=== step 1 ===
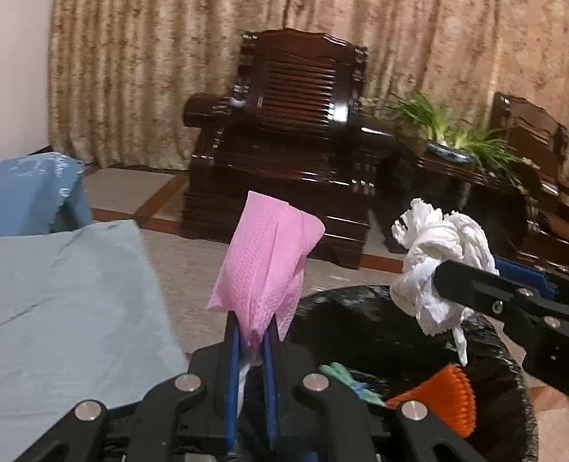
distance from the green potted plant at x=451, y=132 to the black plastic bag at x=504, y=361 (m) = 1.45
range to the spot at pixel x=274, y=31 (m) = 1.59
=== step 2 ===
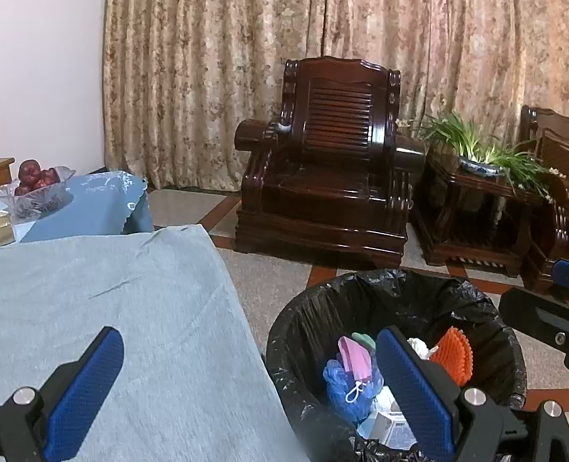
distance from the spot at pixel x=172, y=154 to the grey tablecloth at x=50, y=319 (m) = 2.15
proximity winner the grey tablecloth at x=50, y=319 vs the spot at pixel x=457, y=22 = grey tablecloth at x=50, y=319
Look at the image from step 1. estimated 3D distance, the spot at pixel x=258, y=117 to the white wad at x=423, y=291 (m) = 1.70
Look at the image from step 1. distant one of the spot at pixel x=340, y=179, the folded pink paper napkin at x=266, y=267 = spot at pixel x=340, y=179
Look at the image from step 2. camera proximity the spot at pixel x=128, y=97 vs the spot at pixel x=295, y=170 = spot at pixel x=295, y=170
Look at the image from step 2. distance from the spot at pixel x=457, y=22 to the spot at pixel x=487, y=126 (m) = 0.71
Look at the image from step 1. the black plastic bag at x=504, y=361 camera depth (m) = 0.29
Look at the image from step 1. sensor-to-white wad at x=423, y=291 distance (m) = 0.14
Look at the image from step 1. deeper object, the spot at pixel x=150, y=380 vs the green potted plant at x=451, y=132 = green potted plant at x=451, y=132
